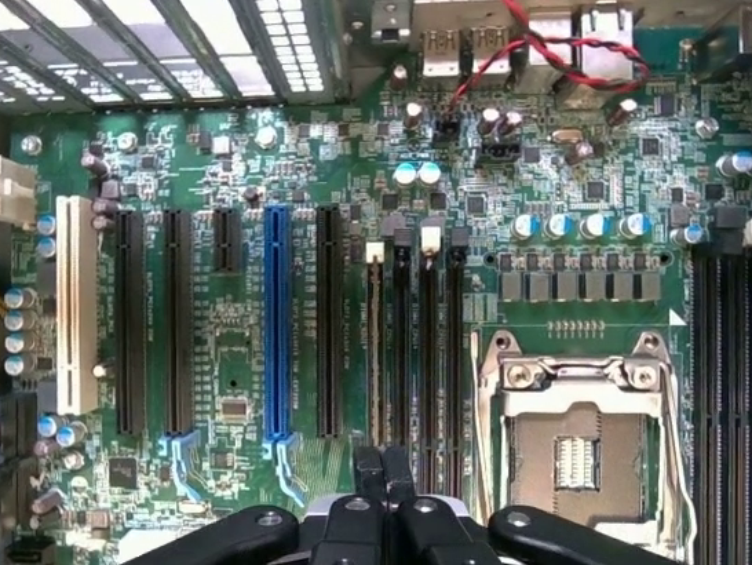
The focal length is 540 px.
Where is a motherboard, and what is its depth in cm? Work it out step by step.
Location: (259, 292)
Opposite edges: (7, 321), (696, 295)
Span in pixels = √((696 − 7)² + (321 − 295)²) = 689 px
Real span ≈ 27.2 cm
Depth = focal length × real span ÷ span in pixels = 540 × 27.2 ÷ 689 = 21.3 cm
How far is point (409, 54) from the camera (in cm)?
20.9
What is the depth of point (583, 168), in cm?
21.0
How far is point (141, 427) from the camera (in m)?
0.220
